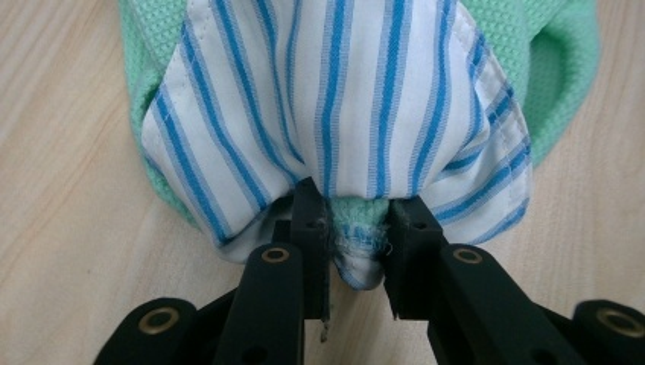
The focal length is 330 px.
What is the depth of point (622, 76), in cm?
13.1
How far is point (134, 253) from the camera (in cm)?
11.4
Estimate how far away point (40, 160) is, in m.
0.119
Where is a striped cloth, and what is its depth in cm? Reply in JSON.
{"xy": [347, 93], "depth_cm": 7.5}
